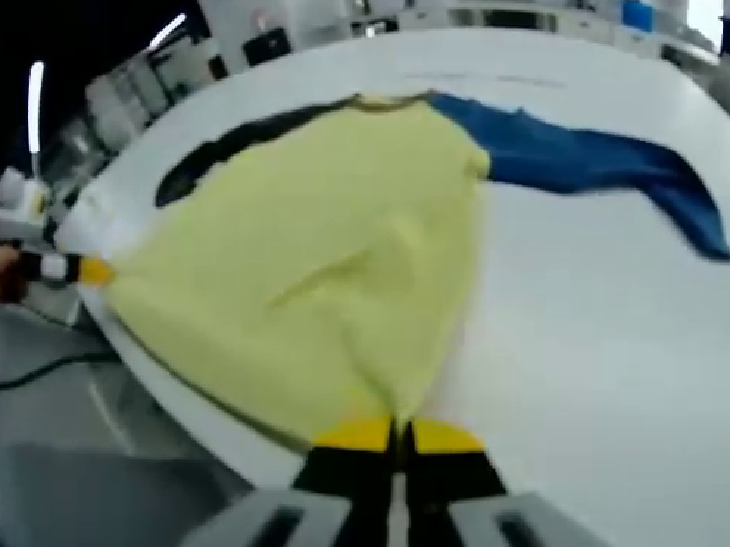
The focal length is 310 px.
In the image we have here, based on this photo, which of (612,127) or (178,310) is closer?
(178,310)

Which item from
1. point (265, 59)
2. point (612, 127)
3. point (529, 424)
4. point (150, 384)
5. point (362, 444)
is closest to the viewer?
point (362, 444)

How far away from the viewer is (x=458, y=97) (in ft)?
1.109

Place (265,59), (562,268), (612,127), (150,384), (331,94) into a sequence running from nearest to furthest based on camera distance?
(562,268) → (150,384) → (612,127) → (331,94) → (265,59)

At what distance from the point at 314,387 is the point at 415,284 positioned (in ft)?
0.265

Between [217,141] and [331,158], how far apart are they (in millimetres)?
259

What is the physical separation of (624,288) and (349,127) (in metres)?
0.334

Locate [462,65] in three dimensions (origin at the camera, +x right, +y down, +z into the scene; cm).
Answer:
(17.4, -39.4, 46.4)

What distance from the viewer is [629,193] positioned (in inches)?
7.46

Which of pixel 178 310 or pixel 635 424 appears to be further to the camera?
pixel 178 310

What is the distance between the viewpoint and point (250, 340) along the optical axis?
7.28 inches

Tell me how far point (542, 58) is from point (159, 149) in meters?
1.020

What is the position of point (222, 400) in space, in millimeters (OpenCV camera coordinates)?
(-94, 81, 174)

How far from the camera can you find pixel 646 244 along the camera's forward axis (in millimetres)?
157

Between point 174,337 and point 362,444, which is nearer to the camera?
point 362,444

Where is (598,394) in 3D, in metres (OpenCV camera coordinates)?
(0.121, 0.064, 0.119)

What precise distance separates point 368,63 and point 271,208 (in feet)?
1.785

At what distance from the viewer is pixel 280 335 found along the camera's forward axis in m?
0.182

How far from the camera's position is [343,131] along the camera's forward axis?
13.55 inches

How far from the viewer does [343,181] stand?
10.60 inches

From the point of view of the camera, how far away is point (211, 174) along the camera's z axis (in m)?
0.420

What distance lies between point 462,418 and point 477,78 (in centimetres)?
48.9

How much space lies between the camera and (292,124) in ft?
1.330
